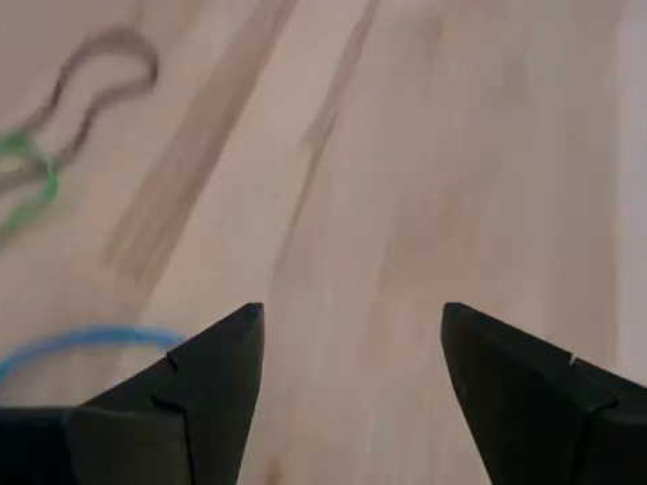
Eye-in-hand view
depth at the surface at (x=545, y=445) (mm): 69
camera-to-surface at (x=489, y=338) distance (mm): 85
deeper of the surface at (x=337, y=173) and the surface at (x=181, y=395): surface at (x=337, y=173)
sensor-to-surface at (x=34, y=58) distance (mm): 201
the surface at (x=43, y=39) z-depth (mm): 206
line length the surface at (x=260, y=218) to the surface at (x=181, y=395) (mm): 147
